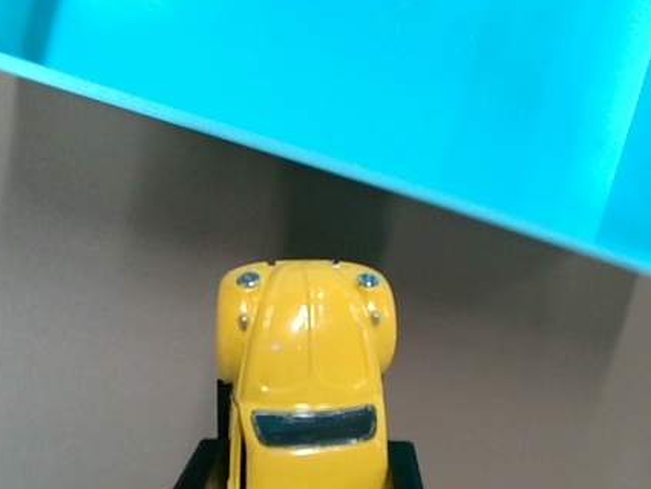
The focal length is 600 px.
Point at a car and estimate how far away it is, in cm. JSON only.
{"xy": [305, 331], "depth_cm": 15.1}
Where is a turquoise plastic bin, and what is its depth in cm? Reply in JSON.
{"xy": [584, 71], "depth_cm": 32.4}
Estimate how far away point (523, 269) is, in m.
0.328
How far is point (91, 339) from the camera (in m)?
0.255
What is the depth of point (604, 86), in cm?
32.9
